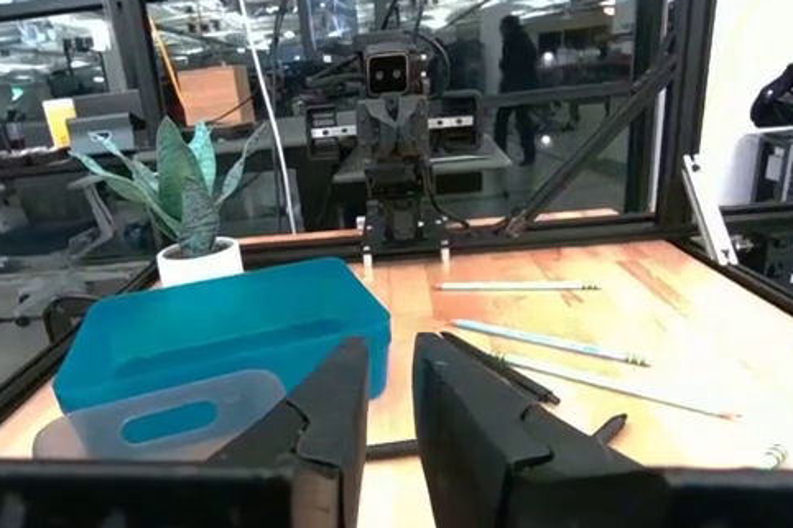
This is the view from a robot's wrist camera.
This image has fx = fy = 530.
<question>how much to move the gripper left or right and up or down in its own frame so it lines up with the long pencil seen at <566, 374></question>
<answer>Right: 17.2cm, then down: 17.8cm.</answer>
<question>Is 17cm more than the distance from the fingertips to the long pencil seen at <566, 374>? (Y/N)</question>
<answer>N.</answer>
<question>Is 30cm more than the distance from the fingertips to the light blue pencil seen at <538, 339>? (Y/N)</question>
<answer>N.</answer>
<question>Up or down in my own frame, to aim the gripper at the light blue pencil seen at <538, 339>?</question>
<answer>Down.</answer>
